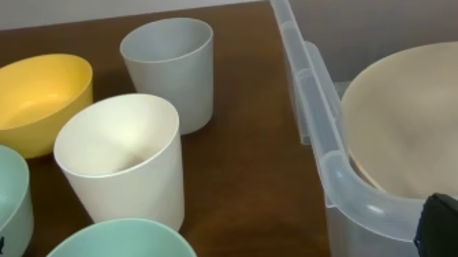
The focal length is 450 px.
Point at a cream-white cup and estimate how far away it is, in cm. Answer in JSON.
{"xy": [118, 142], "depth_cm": 31.0}
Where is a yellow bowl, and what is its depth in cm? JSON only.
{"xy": [17, 105], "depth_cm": 44.5}
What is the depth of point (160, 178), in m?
0.25
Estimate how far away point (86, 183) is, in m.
0.24
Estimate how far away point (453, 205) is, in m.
0.09
